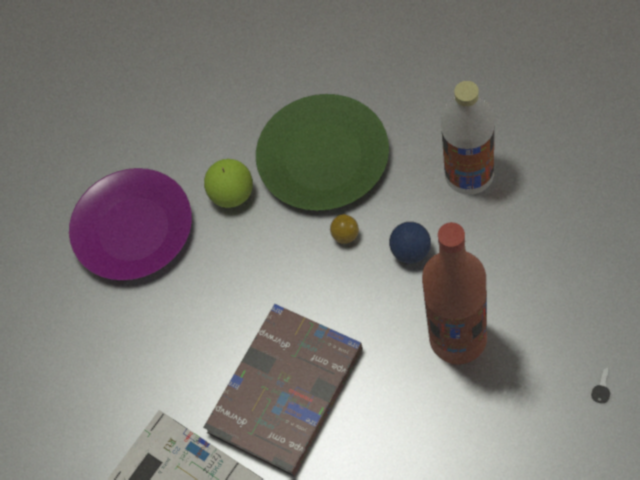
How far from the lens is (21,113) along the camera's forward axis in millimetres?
1884

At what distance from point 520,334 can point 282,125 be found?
18.16 inches

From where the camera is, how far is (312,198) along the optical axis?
174.3 cm

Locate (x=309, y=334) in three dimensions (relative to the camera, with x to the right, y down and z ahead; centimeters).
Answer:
(-1.4, 12.4, 164.0)

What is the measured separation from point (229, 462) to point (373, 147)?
0.496 metres

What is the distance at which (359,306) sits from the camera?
65.92 inches

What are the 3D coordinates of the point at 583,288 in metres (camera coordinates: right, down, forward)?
(0.348, 0.064, 1.646)

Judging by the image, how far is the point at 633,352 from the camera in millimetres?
1599

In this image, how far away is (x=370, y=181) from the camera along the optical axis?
1737 mm

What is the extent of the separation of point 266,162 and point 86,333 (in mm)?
347

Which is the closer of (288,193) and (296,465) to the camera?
(296,465)

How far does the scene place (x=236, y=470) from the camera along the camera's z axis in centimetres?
155.7

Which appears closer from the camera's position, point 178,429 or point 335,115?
point 178,429

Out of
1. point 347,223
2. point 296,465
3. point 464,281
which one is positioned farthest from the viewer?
point 347,223

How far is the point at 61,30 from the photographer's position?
1.946 meters

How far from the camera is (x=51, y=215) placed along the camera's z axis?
1.798 m

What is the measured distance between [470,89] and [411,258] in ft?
0.799
